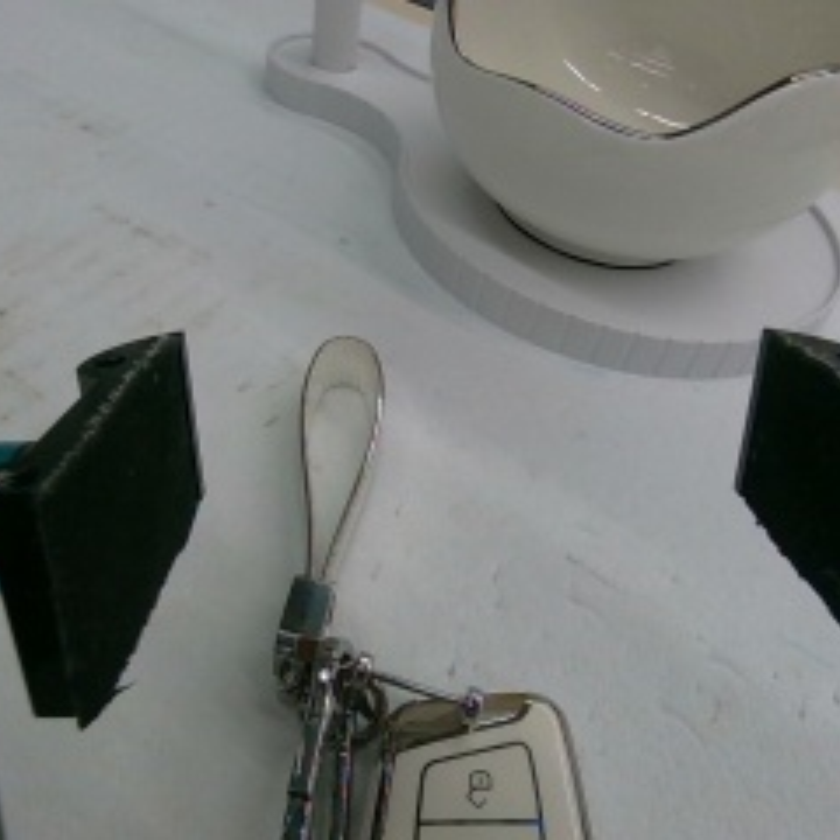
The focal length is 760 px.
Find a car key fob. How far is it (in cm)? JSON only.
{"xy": [477, 782], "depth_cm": 12.7}
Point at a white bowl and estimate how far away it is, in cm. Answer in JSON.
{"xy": [680, 166], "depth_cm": 19.4}
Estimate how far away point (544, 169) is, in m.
0.21
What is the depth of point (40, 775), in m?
0.13
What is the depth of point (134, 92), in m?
0.31
